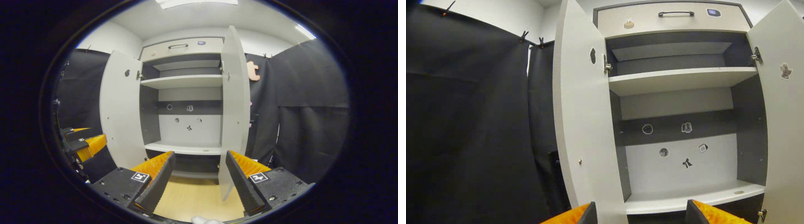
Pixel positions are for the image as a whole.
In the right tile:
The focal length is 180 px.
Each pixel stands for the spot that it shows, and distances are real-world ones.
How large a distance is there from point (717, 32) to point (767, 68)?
92mm

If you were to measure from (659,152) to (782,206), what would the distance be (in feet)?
0.746

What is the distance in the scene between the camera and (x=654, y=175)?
291 mm

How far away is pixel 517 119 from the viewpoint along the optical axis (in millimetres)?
460

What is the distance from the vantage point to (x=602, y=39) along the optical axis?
22.3 centimetres

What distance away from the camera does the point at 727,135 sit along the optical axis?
0.273 meters

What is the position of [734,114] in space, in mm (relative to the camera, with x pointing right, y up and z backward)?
(237, -1, -269)

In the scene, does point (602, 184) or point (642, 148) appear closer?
point (602, 184)

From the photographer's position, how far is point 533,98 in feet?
1.724

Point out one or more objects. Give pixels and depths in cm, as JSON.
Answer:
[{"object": "grey double-door shoe cabinet", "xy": [679, 80], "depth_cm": 23.1}, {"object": "dark handle", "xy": [676, 13], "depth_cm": 20.7}]

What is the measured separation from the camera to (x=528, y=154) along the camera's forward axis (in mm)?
468

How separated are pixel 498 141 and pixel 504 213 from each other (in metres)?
0.211

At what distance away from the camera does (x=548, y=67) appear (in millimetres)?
538

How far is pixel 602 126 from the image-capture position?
0.194 meters

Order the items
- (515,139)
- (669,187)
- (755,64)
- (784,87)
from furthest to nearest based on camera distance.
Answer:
(515,139), (669,187), (755,64), (784,87)

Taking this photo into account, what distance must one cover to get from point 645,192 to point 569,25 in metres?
0.312

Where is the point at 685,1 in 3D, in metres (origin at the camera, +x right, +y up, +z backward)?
(0.108, 0.199, -0.205)

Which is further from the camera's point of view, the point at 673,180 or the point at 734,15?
the point at 673,180
